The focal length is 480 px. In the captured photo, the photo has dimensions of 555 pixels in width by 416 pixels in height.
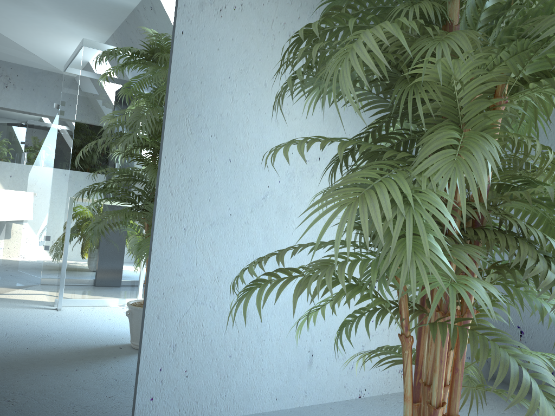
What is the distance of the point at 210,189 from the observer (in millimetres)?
1953

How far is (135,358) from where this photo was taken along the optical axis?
72.1 inches

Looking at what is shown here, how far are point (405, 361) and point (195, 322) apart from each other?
1032 mm

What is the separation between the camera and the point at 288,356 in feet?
7.16

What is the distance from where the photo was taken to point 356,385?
241 cm

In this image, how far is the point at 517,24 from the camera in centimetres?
100

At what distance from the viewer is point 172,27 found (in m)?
1.86

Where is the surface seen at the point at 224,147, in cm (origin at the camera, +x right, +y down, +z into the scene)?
(-22, -25, 198)

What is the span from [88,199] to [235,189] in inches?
22.9

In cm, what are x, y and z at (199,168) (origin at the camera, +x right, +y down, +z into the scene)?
(-31, -16, 192)

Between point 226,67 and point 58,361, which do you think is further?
point 226,67

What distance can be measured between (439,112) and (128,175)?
118cm

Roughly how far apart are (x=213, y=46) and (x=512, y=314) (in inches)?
80.2

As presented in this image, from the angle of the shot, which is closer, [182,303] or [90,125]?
[90,125]

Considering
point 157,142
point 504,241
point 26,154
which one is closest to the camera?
point 504,241

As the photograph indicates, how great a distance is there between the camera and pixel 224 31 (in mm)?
1958

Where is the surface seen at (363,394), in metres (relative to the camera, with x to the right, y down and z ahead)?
(0.44, 0.94, 2.43)

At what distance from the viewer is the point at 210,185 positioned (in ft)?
6.40

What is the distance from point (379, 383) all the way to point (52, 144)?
6.27ft

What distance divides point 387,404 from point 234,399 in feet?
2.65

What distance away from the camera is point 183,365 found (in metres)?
1.92

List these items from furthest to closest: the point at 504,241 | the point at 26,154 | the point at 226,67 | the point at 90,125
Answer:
the point at 226,67
the point at 90,125
the point at 26,154
the point at 504,241

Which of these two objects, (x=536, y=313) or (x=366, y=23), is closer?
(x=366, y=23)
